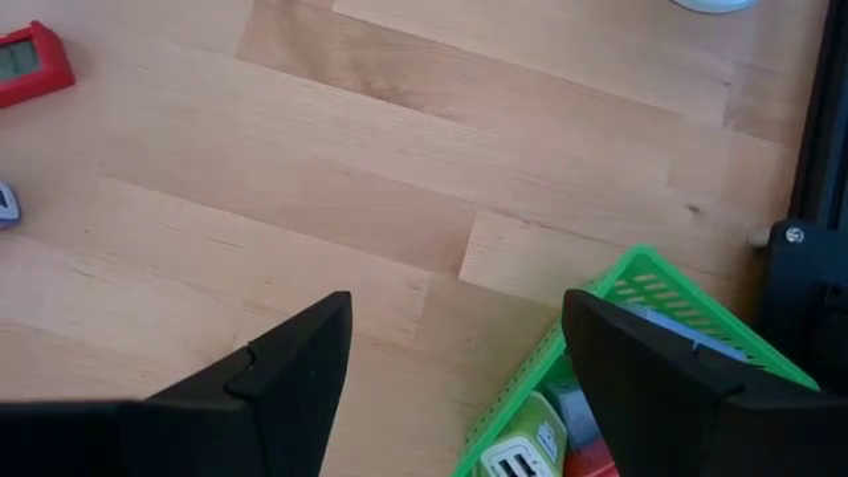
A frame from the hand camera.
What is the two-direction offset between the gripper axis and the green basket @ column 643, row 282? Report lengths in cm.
Right 10.4 cm / down 4.5 cm
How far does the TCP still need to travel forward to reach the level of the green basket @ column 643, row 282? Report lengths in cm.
10.6 cm
